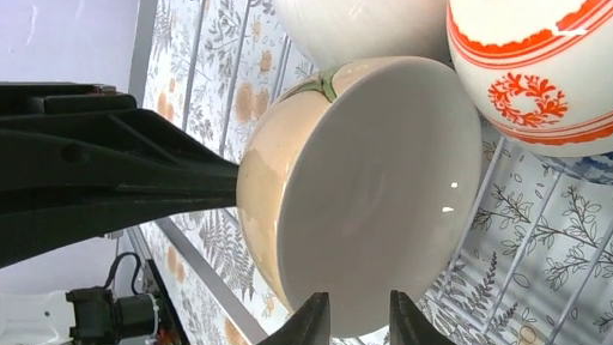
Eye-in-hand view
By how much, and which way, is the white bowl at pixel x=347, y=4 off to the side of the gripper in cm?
Left: 0.6cm.
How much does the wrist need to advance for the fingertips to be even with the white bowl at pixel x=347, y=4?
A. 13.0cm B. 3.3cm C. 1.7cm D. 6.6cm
A.
